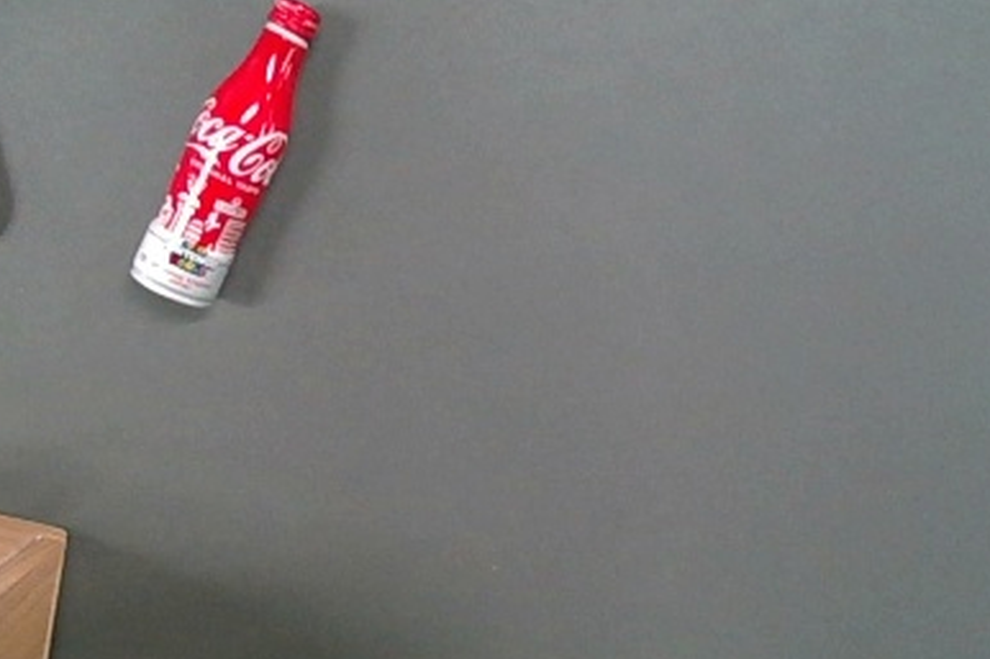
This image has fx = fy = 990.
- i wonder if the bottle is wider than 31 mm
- yep
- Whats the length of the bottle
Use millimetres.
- about 187 mm
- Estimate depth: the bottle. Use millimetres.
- about 562 mm
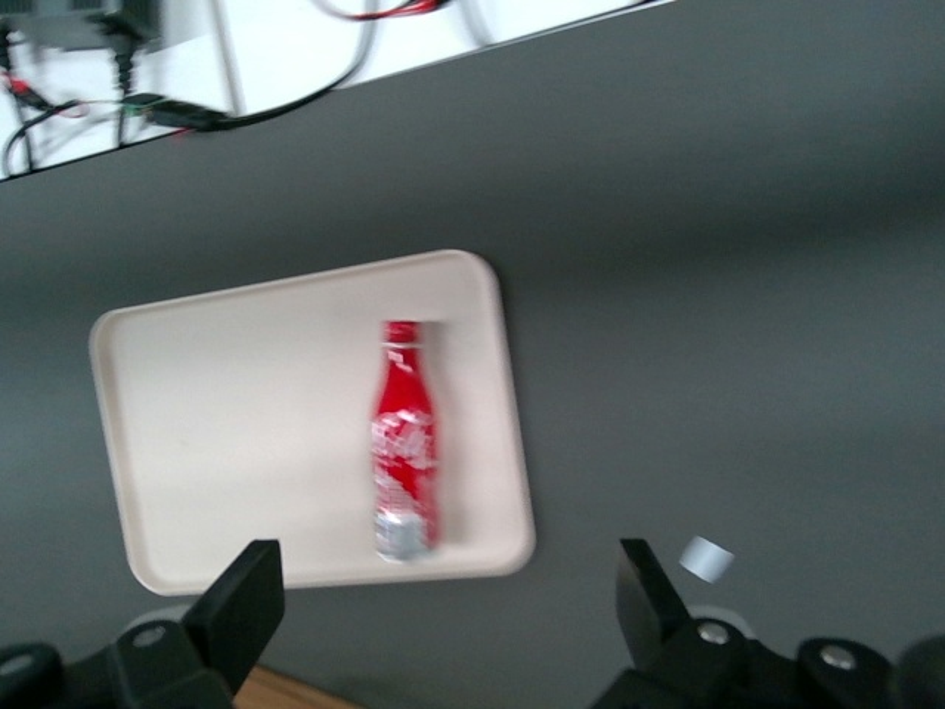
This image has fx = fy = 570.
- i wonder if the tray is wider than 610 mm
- nope
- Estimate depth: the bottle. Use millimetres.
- about 461 mm
